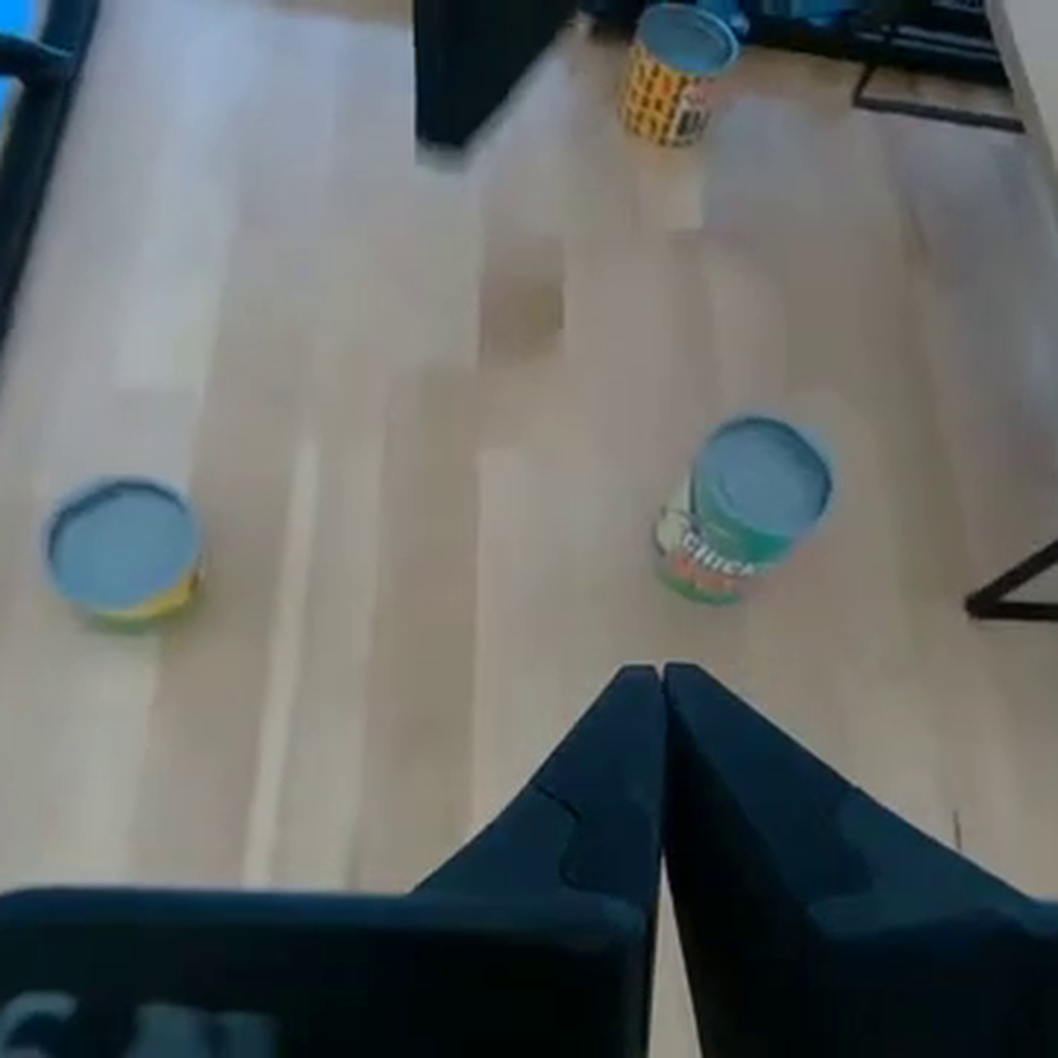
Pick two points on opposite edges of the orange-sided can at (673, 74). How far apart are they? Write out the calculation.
Real size: about 5.4 cm
Edges: (633, 56), (711, 91)
Size in the image = sqrt((711 - 633)^2 + (91 - 56)^2) = 85 px
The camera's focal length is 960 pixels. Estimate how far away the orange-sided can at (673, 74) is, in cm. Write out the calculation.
Distance from the camera = focal length * real size / size in the image = 960 * 5.4 / 85 = 61.0 cm
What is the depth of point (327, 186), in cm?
56.4
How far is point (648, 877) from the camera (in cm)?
6.1
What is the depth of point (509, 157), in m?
0.605
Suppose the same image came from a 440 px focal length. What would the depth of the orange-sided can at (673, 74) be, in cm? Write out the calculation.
Distance from the camera = focal length * real size / size in the image = 440 * 5.4 / 85 = 28.0 cm
